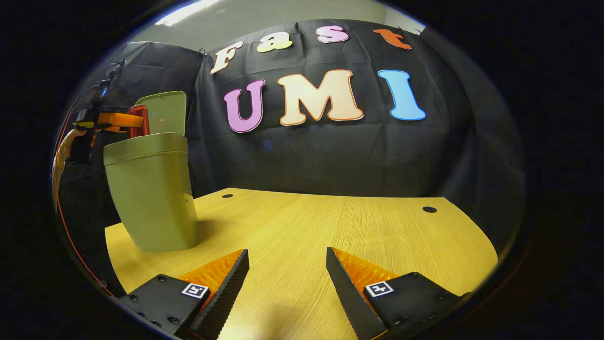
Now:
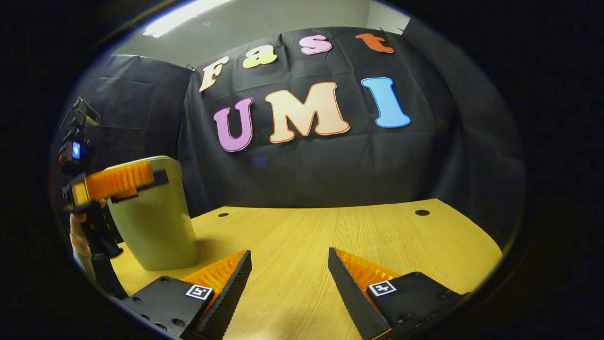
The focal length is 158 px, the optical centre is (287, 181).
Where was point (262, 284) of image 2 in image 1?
[262, 270]
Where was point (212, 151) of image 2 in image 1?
[220, 131]
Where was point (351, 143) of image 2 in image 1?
[364, 131]
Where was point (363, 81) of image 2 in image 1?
[379, 72]
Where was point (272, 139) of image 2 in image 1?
[283, 121]
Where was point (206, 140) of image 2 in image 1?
[215, 120]
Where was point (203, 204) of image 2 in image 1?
[208, 183]
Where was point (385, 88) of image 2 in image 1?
[402, 81]
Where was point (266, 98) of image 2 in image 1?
[279, 81]
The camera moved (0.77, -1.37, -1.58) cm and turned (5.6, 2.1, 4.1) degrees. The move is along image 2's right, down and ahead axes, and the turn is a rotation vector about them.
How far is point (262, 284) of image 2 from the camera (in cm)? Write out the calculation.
Same point in image 1: (262, 270)
Lens distortion: too large to triangulate
Depth ≈ 23.5 cm
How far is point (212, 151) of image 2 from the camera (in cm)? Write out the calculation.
Same point in image 1: (220, 131)
Lens distortion: too large to triangulate
Depth ≈ 87.7 cm
